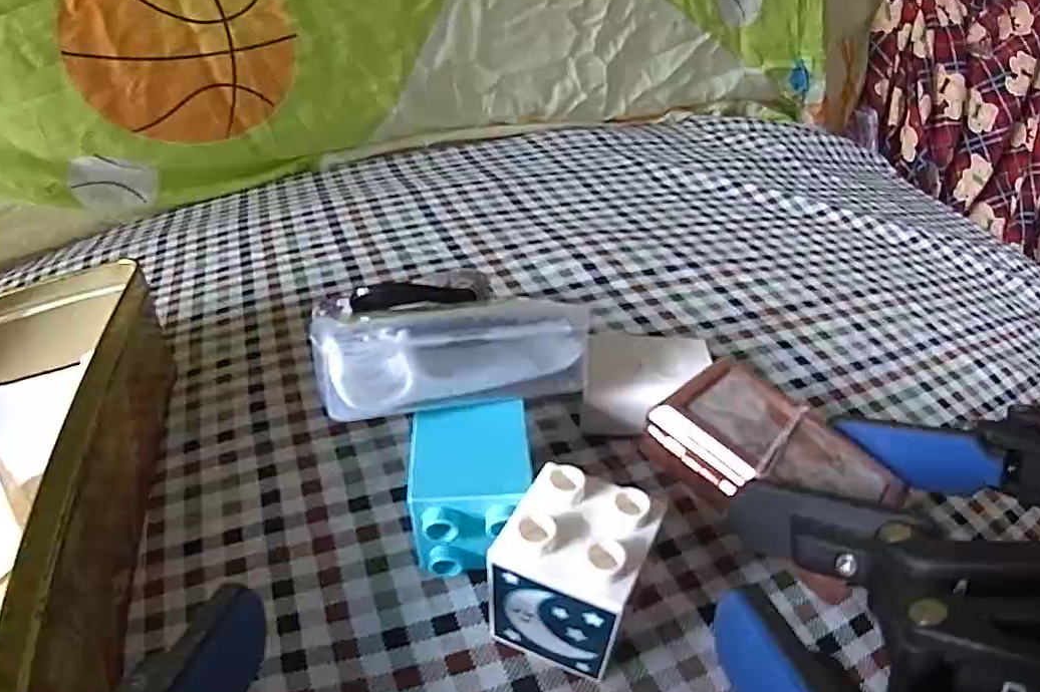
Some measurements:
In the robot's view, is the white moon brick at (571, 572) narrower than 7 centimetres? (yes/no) yes
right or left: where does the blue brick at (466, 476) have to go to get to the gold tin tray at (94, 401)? left
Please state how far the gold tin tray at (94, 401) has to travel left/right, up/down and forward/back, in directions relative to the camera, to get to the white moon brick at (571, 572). right 13.5 centimetres, down 3.7 centimetres and back 3.5 centimetres
